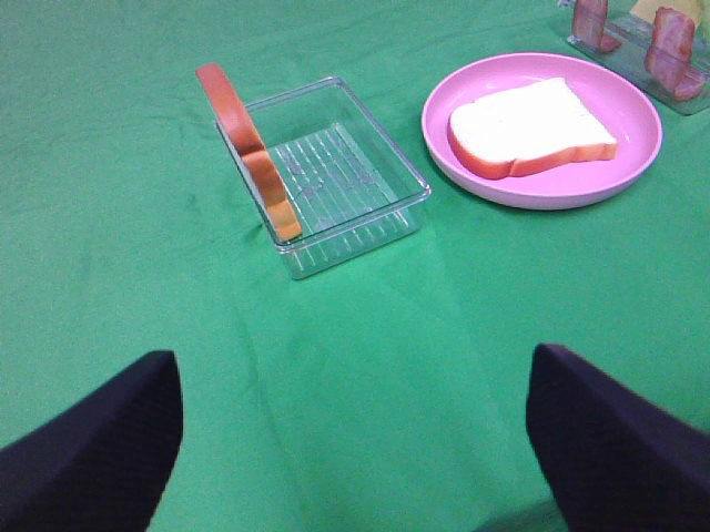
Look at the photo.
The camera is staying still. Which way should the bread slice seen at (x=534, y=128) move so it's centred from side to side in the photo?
left
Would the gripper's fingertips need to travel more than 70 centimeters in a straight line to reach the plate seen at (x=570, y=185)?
no
